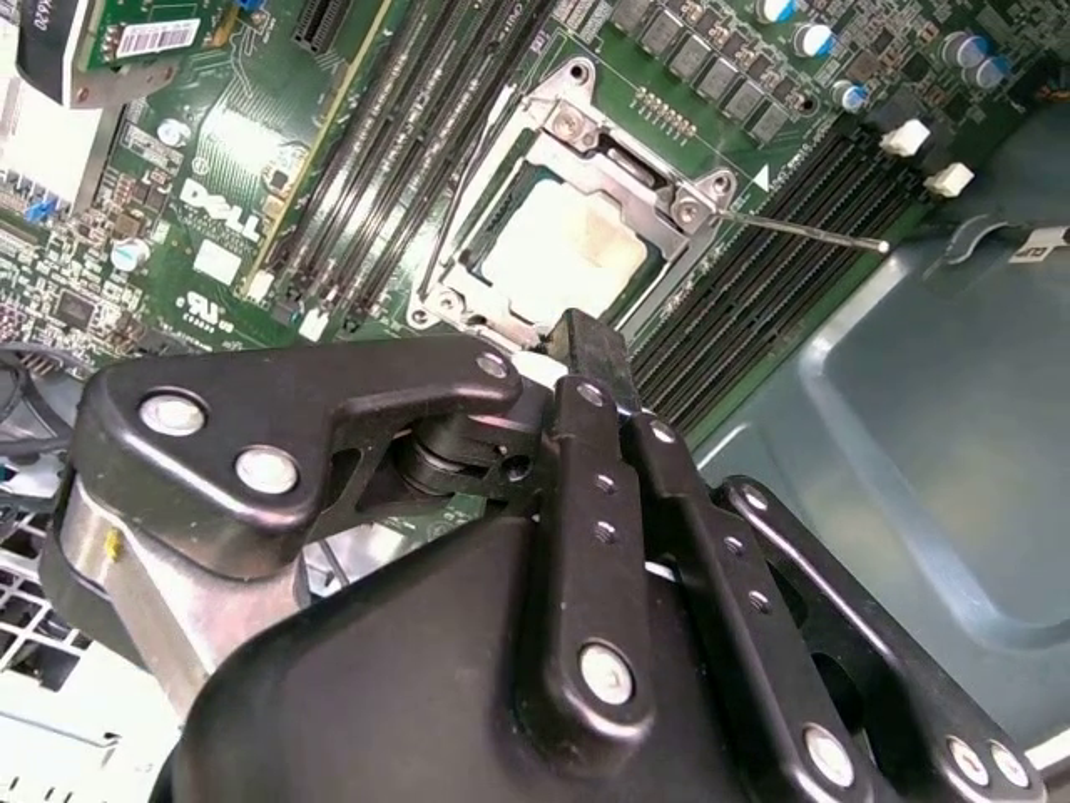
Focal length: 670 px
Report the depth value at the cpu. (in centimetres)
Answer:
approximately 21.2 centimetres
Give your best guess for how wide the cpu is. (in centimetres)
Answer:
approximately 4.3 centimetres
